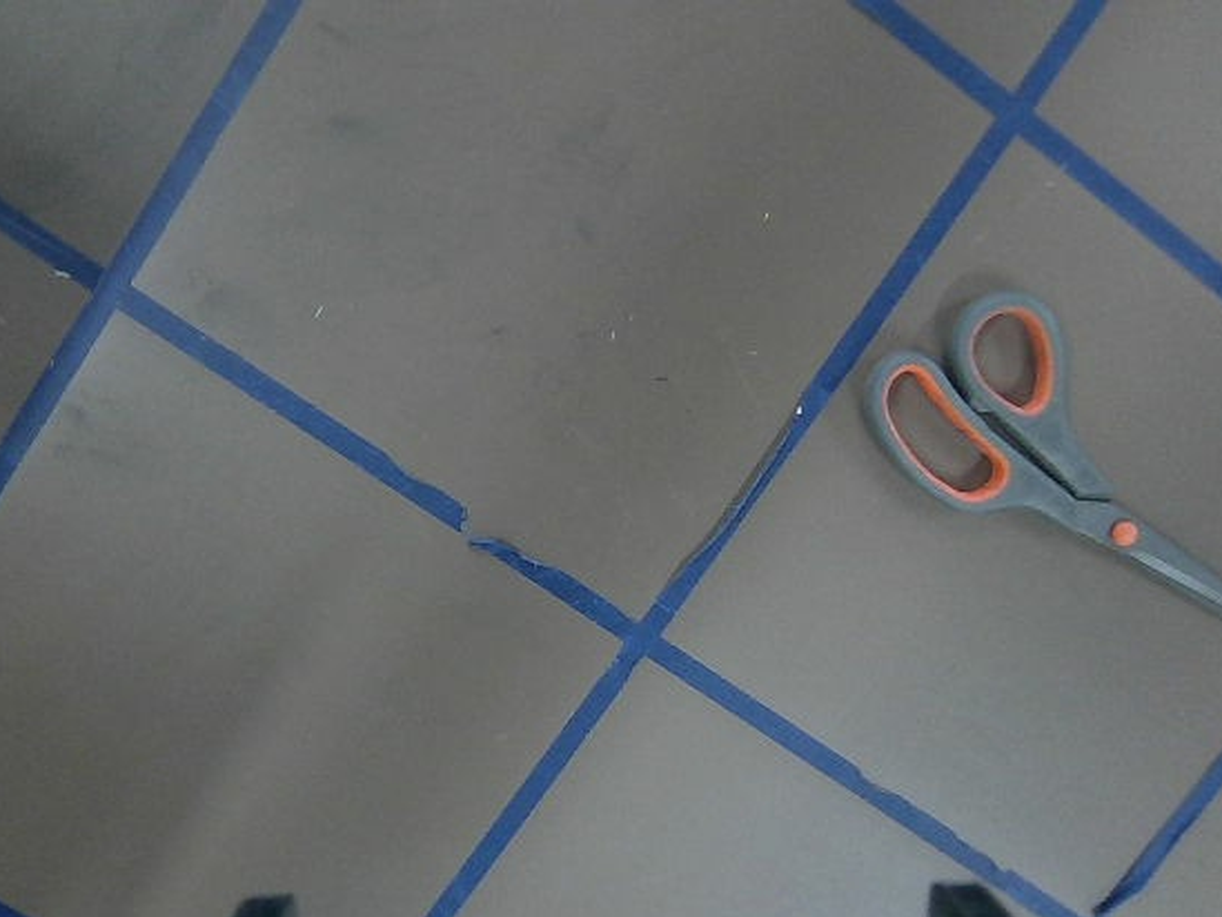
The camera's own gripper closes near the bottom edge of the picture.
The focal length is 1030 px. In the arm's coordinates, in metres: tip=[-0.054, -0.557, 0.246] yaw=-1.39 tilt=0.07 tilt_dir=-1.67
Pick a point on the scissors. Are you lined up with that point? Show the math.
Scissors: pixel (1042, 472)
Going straight down, the gripper lands at: (521, 608)
Error right in the picture ≈ 0.205 m
Error up in the picture ≈ 0.048 m
Picture right, in the arm's axes = (cos(yaw), sin(yaw)) = (cos(-1.39), sin(-1.39)) = (0.180, -0.984)
Picture up, in the arm's axes = (-sin(yaw), cos(yaw)) = (0.984, 0.180)
Move = error right × picture right + error up × picture up = 0.205 × (0.180, -0.984) + 0.048 × (0.984, 0.180) = (0.084, -0.193) m
New position = tip + move = (-0.054, -0.557) + (0.084, -0.193) = (0.030, -0.750) m
Distance to move = √(0.084² + (-0.193)²) = 0.210 m
Lined up (within 0.02 m)? 0.210 ≥ 0.02, so no
